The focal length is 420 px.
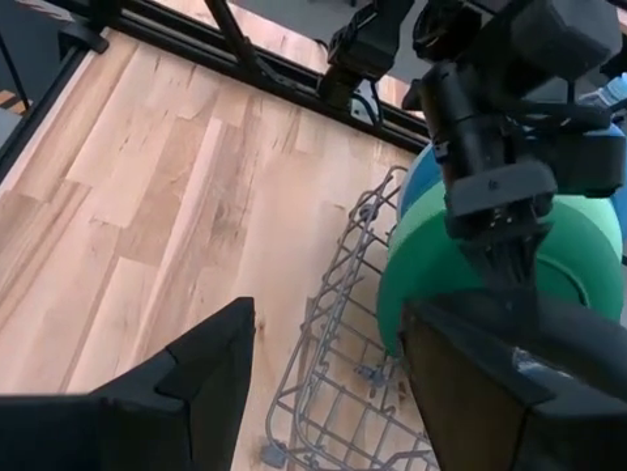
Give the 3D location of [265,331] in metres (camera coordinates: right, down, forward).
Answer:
(-0.055, 0.109, 0.480)

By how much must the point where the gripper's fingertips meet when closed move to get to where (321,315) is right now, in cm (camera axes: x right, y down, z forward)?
(0.7, 7.9, 41.1)

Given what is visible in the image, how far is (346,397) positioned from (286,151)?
34.9 cm

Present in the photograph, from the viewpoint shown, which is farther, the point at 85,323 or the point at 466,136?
the point at 85,323

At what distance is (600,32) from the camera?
10.28 inches

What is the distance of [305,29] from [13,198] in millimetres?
2227

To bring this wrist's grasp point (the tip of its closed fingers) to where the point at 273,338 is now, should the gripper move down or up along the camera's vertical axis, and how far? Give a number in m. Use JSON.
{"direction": "down", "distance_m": 0.098}

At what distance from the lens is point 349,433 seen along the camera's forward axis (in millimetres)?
467

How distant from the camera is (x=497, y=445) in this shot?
68 mm

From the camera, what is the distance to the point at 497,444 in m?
0.068

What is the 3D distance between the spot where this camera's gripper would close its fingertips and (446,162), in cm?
24.9

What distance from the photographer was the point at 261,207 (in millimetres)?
561

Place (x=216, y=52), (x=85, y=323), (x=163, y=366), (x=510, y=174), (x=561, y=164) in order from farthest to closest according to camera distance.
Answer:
(x=216, y=52), (x=85, y=323), (x=561, y=164), (x=510, y=174), (x=163, y=366)

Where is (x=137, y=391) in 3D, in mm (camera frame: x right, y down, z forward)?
(-25, 22, 58)

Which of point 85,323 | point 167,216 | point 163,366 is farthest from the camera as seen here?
point 167,216

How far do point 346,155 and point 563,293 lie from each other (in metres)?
0.371

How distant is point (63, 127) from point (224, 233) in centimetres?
23.5

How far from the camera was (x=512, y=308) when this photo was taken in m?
0.305

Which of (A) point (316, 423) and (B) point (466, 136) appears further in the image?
(A) point (316, 423)

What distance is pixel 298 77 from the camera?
69.7 centimetres

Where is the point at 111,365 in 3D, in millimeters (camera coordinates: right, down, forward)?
(-197, 127, 397)

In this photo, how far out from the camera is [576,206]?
1.258 feet

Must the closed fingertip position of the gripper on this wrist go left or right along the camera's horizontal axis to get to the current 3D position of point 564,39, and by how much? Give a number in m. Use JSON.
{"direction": "right", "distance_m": 0.143}

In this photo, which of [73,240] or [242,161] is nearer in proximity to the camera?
[73,240]

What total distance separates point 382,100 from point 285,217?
34.2 centimetres

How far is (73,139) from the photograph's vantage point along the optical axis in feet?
1.618

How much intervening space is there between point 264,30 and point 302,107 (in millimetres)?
179
